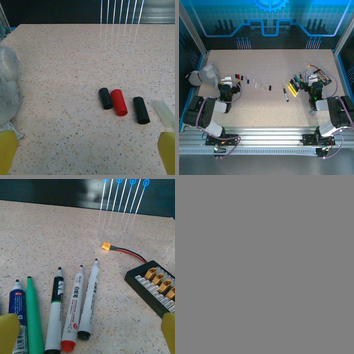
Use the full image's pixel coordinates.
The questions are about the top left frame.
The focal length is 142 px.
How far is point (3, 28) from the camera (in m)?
0.446
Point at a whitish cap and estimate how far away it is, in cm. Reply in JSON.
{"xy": [165, 113], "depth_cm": 19.6}
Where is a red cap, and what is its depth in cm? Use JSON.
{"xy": [118, 102], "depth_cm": 19.6}
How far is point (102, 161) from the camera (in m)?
0.157
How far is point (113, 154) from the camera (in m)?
0.162
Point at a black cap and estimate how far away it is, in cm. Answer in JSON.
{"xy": [105, 98], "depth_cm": 20.4}
